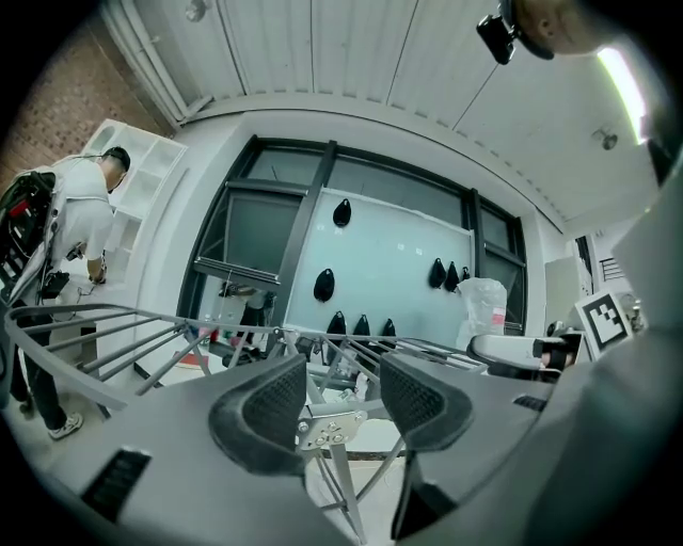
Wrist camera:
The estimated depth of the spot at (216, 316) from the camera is 1.25 m.
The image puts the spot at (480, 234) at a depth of 1.34 m.
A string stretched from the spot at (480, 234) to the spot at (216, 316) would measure 2.70 m.
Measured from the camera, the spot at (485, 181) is 1.32 m away.
